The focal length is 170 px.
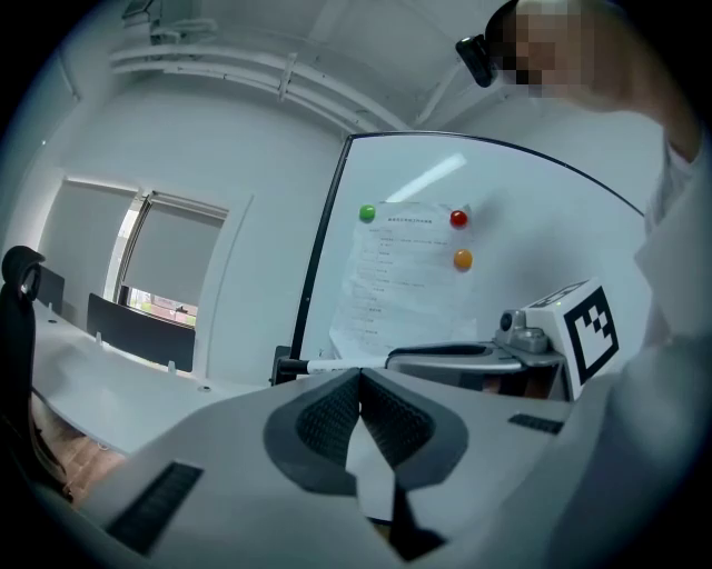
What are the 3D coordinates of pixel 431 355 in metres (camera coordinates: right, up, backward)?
(0.062, -0.059, -0.127)

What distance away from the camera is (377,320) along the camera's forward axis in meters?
0.237

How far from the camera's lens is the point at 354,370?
0.103m

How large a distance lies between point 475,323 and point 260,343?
101.4cm

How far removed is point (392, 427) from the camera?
0.235 feet

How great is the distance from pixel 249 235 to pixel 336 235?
87.0 cm

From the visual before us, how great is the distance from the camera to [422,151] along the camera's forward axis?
30.6 cm

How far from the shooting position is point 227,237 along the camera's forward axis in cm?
82.9

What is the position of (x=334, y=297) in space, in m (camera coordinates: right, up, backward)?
(-0.037, -0.021, -0.281)

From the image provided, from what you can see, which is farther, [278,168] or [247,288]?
[278,168]

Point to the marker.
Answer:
(334, 362)

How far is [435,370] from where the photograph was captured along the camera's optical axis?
4.12 inches

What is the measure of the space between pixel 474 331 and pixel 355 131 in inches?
66.25

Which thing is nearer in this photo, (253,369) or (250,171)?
(253,369)

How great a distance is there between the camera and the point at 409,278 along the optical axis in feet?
0.827

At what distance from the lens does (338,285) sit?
283 mm

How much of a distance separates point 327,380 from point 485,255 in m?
0.285

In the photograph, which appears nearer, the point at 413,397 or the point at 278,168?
the point at 413,397
